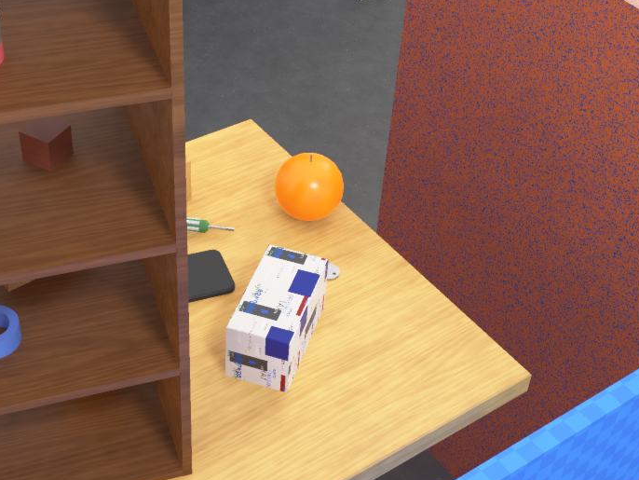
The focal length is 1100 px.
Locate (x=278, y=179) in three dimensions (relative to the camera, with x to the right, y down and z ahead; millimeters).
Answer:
(-48, -72, 1310)

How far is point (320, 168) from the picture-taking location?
4.264 ft

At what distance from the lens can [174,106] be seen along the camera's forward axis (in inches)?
30.24

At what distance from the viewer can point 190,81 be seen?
280.6 cm

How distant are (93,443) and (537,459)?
42.7cm

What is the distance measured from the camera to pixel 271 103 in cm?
275.4

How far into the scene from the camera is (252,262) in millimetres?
1281

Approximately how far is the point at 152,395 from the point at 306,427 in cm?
16.0

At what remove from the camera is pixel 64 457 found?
3.437 feet

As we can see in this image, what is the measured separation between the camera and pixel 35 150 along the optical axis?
90.2cm

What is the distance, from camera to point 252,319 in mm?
1110

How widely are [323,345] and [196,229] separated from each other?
0.228 metres

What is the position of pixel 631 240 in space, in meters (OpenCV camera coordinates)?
(0.387, 0.001, 1.368)

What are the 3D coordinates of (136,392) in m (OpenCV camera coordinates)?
(-0.185, 0.155, 1.112)

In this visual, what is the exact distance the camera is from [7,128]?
950 mm
